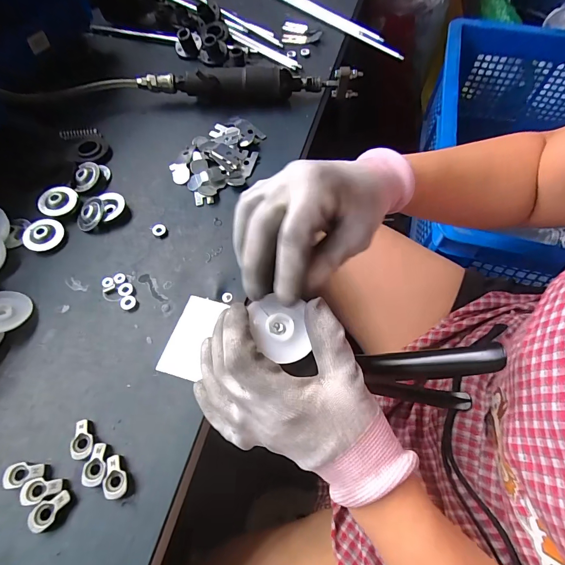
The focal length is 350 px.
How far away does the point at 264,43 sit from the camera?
56.1 cm

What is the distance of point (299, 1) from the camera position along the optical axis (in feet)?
2.07

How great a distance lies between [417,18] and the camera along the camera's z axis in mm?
753

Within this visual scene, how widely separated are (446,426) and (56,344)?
36.4cm

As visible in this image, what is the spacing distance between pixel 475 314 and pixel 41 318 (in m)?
0.46

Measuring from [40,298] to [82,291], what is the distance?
0.133 ft

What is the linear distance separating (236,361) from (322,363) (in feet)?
0.18

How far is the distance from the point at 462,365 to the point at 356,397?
0.270 ft

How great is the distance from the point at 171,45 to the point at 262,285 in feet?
1.77

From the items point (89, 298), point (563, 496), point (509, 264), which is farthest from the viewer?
point (509, 264)

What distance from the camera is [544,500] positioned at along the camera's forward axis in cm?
20.3

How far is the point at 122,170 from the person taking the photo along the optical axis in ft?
1.40

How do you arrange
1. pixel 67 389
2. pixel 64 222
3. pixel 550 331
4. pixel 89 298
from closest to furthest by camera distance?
pixel 550 331 < pixel 67 389 < pixel 89 298 < pixel 64 222

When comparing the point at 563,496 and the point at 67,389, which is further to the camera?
the point at 67,389

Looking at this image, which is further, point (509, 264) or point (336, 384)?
point (509, 264)

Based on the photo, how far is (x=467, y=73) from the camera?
2.492ft

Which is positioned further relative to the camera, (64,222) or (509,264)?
(509,264)

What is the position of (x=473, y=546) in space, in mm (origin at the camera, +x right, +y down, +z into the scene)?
(127, 175, 229)

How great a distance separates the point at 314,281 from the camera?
227 mm

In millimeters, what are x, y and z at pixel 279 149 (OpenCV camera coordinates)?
(-4, -171, 443)

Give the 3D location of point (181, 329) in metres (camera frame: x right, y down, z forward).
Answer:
(-0.092, 0.043, 0.313)

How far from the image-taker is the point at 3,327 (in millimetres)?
310

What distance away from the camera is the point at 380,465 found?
0.21m
